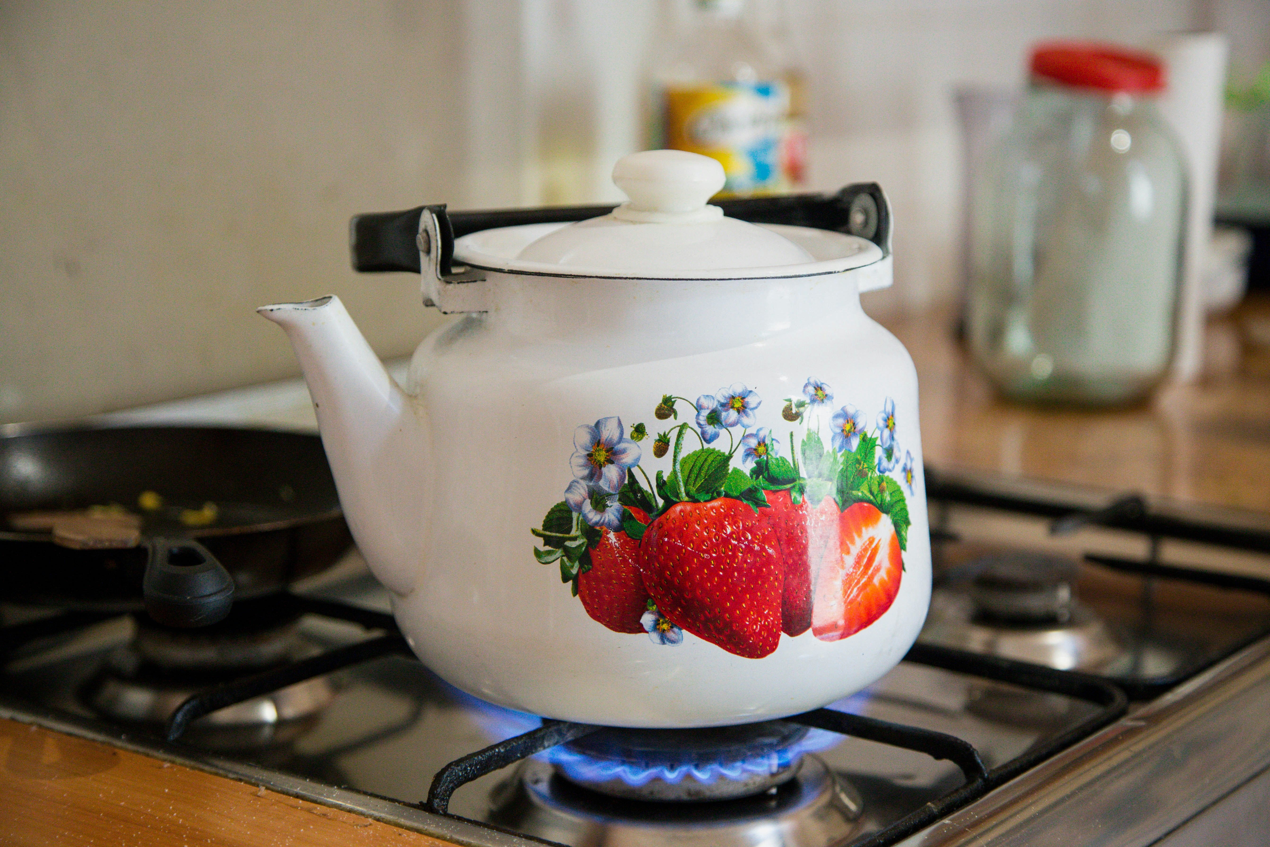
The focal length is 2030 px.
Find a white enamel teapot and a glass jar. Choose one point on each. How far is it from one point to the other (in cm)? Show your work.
White enamel teapot: at (635, 450), depth ≈ 71.3 cm
Glass jar: at (1080, 234), depth ≈ 137.0 cm
Difference in the image plane ≈ 33.1 cm
Depth difference = 137.0 - 71.3 = 65.7 cm
Total distance = √(difference in the image plane² + depth difference²) = √(33.1² + 65.7²) = 73.6 cm
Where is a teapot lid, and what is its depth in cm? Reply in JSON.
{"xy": [664, 234], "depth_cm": 75.2}
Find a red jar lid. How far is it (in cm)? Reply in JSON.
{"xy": [1099, 66], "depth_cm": 135.8}
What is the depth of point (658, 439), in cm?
71.2
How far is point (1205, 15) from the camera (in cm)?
193.1
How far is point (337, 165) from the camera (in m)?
1.189
